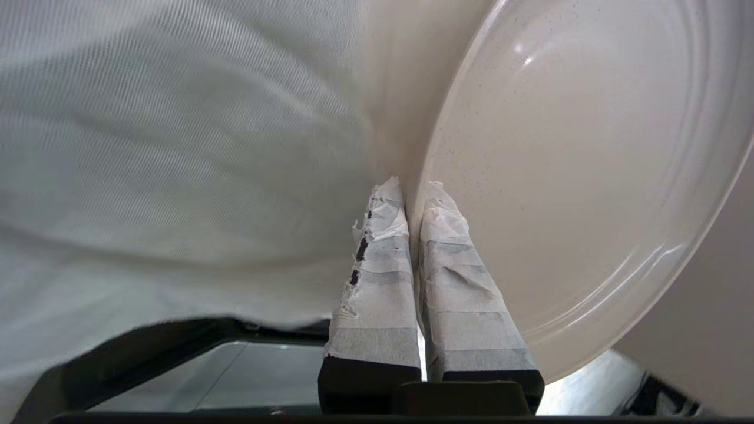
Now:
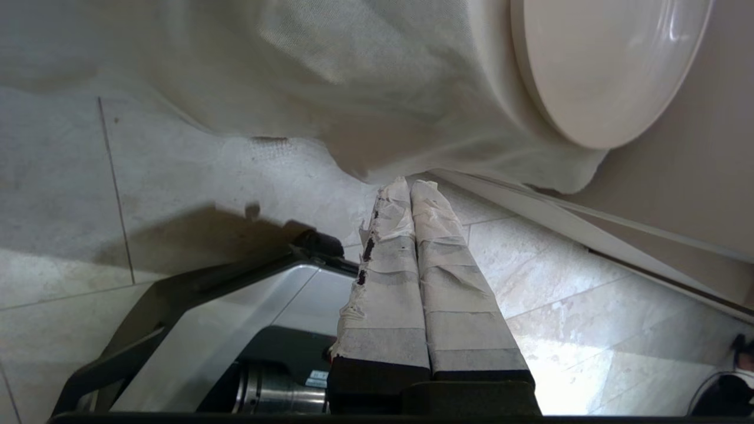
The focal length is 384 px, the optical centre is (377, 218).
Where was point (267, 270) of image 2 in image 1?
[186, 351]
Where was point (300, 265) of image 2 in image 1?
[226, 342]
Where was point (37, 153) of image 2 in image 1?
out of view
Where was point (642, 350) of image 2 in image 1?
hidden
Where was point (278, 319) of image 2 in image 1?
[203, 402]
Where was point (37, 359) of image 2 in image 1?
out of view
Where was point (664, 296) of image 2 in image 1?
hidden
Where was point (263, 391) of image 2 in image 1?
out of view
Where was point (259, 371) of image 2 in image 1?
out of view
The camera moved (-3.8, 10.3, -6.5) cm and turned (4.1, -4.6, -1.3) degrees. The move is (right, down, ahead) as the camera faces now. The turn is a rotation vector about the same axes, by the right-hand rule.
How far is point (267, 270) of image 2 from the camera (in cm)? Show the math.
In image 1: (186, 351)
Lens distortion: small
Without the rotation = (186, 351) rotated by (-4.1, 4.6, 1.3) degrees = (215, 373)
Disparity in y = 373 - 270 = 103 px
Pixels from centre = 373 - 218 = 155 px
Depth = (focal length * move down - pixels from centre * move ahead) / disparity = (384 * 10.3 - 155 * (-6.5)) / 103 = (3955.2 - (-1007.5)) / 103 = 4962.7 / 103 = 48.2 cm
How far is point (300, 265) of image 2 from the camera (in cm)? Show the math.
In image 1: (226, 342)
Lens distortion: small
Without the rotation = (226, 342) rotated by (-4.1, 4.6, 1.3) degrees = (254, 366)
Disparity in y = 366 - 265 = 101 px
Pixels from centre = 366 - 218 = 148 px
Depth = (focal length * move down - pixels from centre * move ahead) / disparity = (384 * 10.3 - 148 * (-6.5)) / 101 = (3955.2 - (-962)) / 101 = 4917.2 / 101 = 48.7 cm
